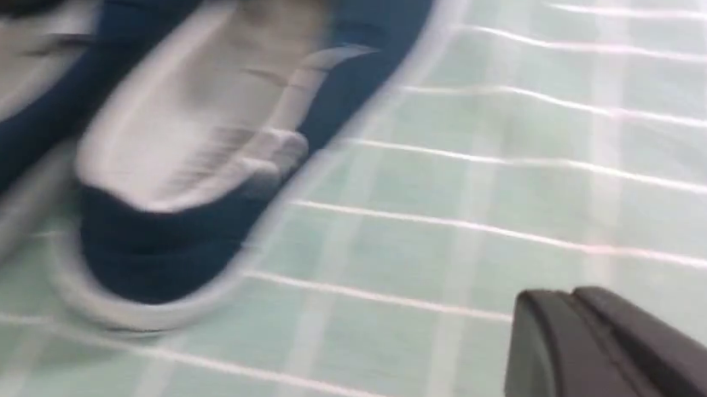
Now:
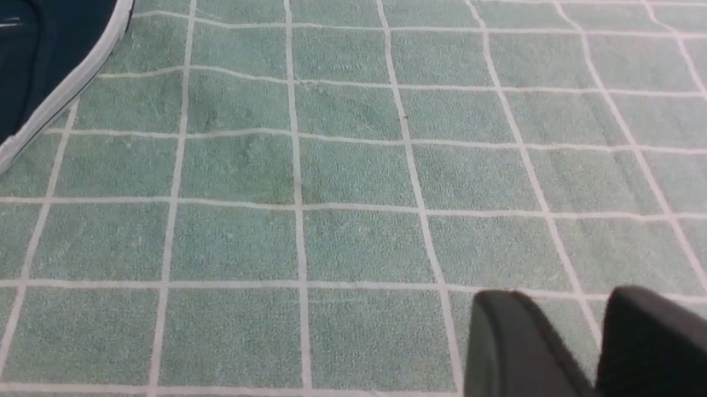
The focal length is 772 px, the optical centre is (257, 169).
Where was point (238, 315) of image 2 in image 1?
hidden
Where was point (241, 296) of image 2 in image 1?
hidden
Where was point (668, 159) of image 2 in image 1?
out of view
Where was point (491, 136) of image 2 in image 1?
out of view
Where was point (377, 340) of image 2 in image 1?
out of view
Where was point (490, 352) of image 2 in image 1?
on the gripper
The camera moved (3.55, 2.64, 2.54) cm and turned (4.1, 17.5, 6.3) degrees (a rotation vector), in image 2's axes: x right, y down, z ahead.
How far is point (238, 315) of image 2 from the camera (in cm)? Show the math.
In image 1: hidden, so can't triangulate
Depth ≈ 28.5 cm
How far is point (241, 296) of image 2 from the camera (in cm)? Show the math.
In image 1: hidden, so can't triangulate
Depth ≈ 29.1 cm
